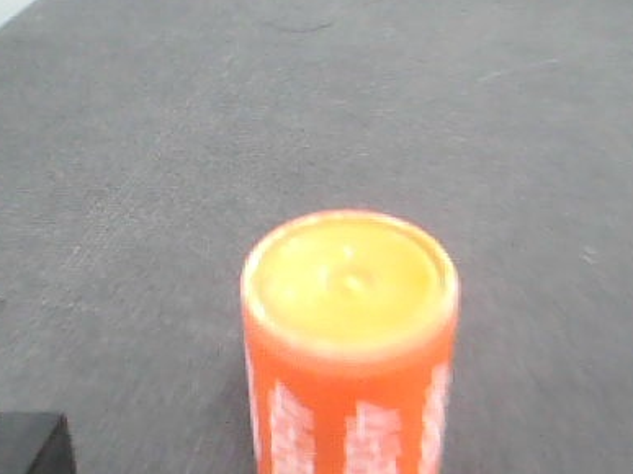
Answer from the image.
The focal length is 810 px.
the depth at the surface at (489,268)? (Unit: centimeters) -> 28.6 cm.
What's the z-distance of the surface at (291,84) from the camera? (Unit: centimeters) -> 39.1 cm.
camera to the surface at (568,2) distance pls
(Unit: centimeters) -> 47.6 cm.
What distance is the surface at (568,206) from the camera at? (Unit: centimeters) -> 31.8 cm.
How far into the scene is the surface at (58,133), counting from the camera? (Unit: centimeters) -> 35.1 cm.
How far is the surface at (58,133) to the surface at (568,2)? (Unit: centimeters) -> 30.4 cm.
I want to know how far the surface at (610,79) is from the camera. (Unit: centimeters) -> 40.2 cm.
